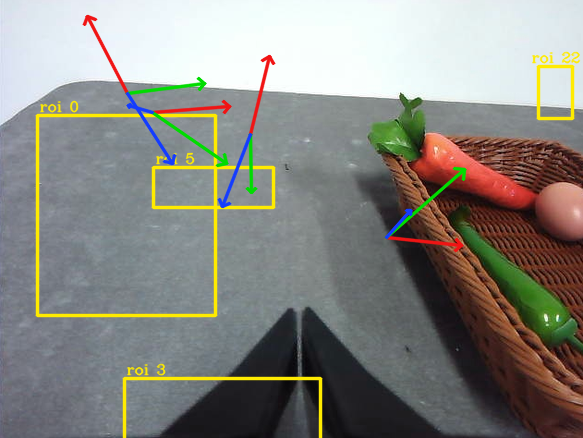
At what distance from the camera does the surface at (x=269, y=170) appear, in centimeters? 46.8 centimetres
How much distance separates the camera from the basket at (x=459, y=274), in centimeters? 24.2 centimetres
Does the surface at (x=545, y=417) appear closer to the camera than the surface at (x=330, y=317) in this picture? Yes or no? yes
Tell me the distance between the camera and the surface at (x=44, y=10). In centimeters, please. 63.5 centimetres
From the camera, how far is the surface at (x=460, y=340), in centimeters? 27.9 centimetres
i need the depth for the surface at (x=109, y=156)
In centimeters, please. 47.1 centimetres
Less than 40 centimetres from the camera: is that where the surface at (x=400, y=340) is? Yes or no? yes
